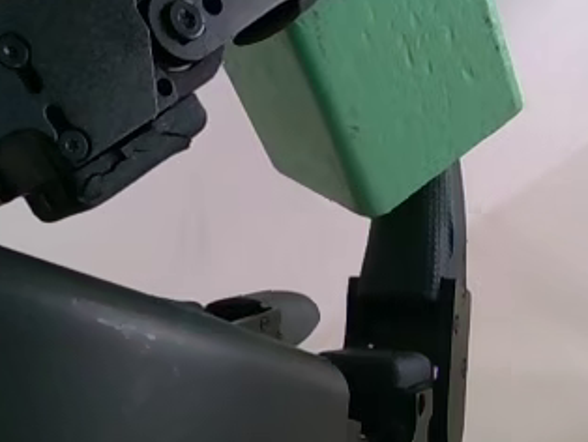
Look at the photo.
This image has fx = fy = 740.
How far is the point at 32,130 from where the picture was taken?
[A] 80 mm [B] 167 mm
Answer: [A]
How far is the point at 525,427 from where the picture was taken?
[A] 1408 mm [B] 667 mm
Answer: [B]
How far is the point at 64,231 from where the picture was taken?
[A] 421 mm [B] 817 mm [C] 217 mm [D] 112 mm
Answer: [A]
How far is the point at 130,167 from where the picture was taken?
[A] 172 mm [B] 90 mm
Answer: [B]
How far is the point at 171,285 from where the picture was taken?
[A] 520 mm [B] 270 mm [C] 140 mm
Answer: [A]
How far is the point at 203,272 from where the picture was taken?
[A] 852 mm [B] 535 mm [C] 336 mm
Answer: [B]
